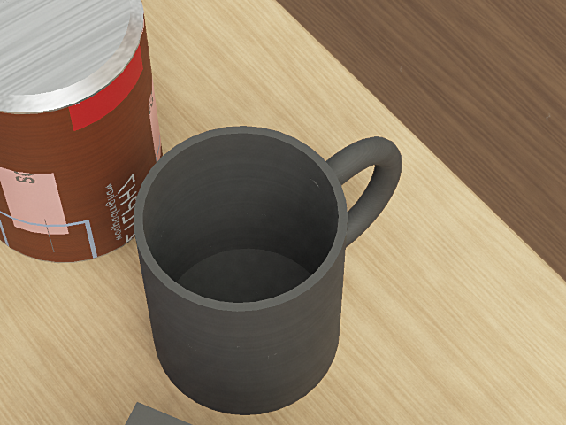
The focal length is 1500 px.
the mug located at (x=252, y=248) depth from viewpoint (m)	0.57
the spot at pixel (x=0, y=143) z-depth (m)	0.50
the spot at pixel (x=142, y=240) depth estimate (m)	0.48
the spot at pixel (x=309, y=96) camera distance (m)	0.61
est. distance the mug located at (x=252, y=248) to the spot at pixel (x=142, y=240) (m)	0.10
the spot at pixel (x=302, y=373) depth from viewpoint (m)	0.53
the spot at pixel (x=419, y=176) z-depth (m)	0.59
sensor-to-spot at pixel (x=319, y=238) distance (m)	0.54
